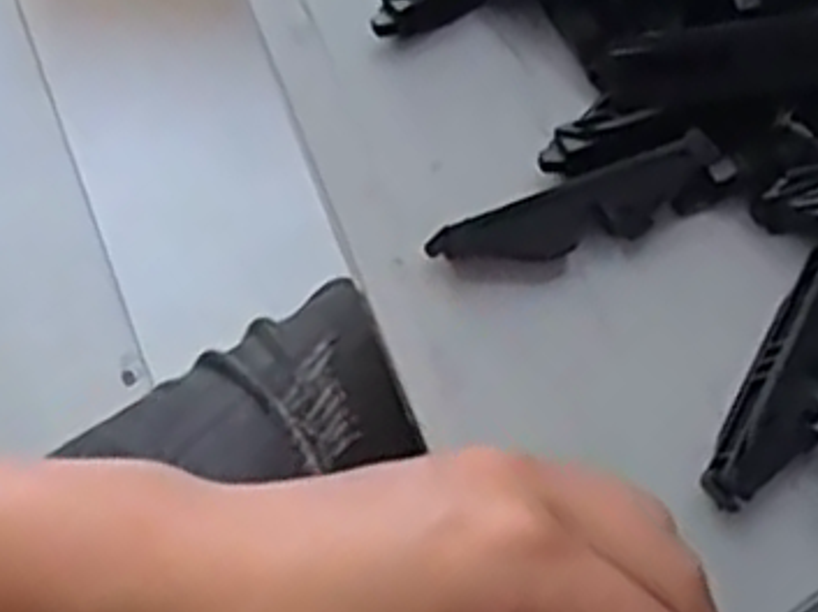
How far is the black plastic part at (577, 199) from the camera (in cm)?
35.7
